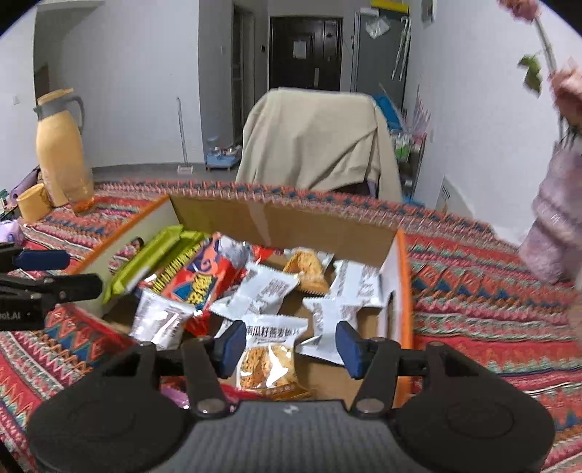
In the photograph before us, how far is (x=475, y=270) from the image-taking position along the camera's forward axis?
33.9cm

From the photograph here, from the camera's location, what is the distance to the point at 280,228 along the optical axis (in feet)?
1.10

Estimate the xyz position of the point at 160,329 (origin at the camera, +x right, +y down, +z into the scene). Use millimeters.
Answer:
(-117, 59, 215)

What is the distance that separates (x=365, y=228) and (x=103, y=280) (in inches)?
12.31

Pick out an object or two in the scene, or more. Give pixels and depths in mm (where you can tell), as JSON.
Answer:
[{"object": "cardboard box", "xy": [284, 222], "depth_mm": 331}, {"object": "clear-windowed cracker packet", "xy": [268, 358]}]

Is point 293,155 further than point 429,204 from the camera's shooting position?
No

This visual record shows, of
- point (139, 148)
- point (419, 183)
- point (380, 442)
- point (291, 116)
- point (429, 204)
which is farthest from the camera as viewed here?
point (139, 148)

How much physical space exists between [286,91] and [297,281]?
0.94 meters

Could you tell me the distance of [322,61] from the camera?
3.41 metres

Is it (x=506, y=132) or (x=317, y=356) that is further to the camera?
(x=506, y=132)

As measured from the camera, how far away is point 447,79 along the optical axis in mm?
1055

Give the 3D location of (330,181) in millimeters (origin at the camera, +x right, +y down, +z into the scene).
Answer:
(144, -310, 993)

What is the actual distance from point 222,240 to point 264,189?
24.3cm

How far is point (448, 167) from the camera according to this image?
1130 mm

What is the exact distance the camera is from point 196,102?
7.157ft

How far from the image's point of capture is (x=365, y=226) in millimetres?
305

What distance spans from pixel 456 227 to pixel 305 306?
1.154ft

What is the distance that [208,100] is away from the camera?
2.33 metres
